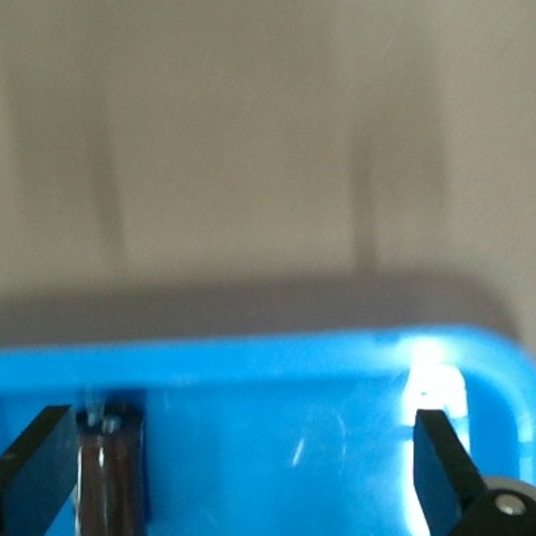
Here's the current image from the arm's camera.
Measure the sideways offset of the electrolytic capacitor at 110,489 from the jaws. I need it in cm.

left 5.5 cm

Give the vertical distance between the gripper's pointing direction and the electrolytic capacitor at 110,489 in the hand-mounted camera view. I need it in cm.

down 4.3 cm

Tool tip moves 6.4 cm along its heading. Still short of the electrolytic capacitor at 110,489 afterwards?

no

